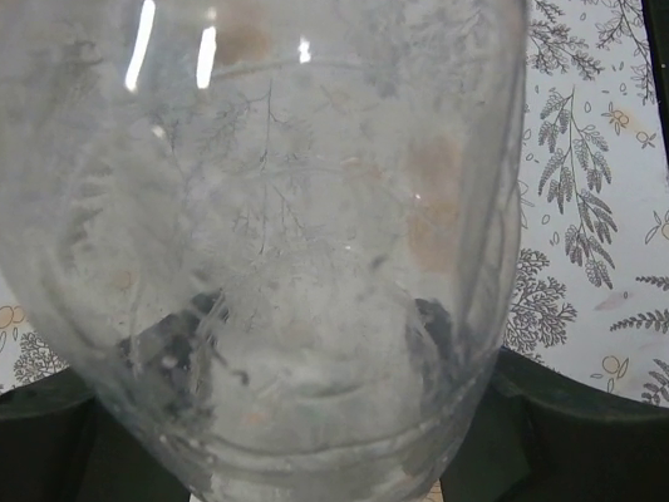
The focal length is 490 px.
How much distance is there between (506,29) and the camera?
0.911ft

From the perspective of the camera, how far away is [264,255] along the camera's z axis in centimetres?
22.2

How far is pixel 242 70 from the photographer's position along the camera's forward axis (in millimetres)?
268

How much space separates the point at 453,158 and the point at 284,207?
91mm

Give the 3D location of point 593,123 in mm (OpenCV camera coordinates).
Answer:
(135, -66, 258)

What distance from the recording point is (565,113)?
0.854ft

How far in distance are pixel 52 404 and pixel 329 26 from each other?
0.256 m

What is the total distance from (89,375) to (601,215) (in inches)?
9.28

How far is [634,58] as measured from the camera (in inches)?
10.62

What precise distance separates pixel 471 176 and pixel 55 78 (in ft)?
0.770

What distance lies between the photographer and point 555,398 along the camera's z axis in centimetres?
7.6

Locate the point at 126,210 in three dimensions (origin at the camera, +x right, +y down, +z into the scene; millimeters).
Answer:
(-103, -20, 240)

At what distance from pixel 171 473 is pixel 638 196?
24.3 centimetres

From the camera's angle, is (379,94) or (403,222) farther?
(379,94)

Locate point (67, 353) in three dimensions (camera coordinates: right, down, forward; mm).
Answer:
(-126, 48, 227)

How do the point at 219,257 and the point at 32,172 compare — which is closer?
the point at 219,257

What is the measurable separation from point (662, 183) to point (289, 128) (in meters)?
0.188

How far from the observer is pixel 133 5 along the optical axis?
0.917ft

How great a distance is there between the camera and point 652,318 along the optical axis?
0.737 feet

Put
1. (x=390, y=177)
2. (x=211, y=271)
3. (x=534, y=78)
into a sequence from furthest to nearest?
(x=534, y=78)
(x=390, y=177)
(x=211, y=271)

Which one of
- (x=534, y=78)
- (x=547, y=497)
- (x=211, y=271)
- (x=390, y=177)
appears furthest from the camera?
(x=534, y=78)

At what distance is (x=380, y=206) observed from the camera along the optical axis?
240 millimetres

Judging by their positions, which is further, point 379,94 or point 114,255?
point 379,94
